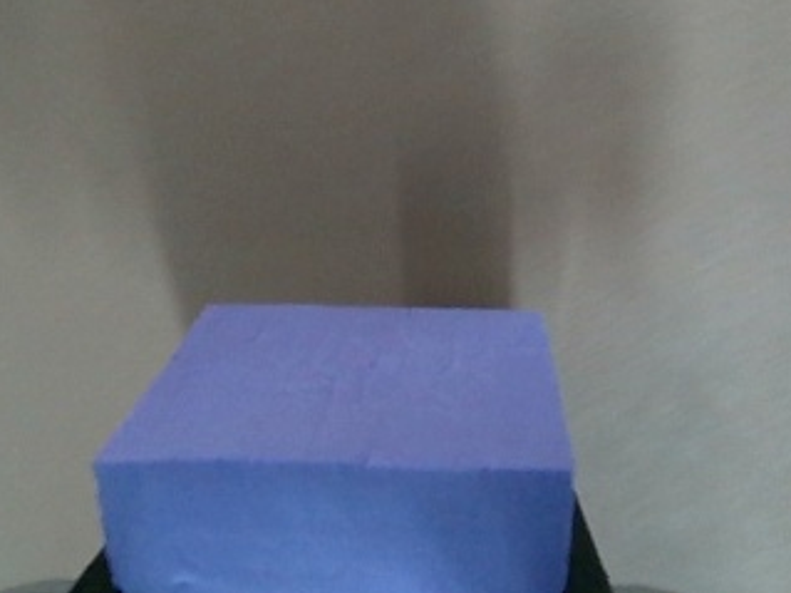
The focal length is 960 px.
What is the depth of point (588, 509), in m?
0.205
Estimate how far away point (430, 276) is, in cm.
19.7
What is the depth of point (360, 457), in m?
0.115
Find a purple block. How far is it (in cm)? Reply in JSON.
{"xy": [338, 485], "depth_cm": 11.4}
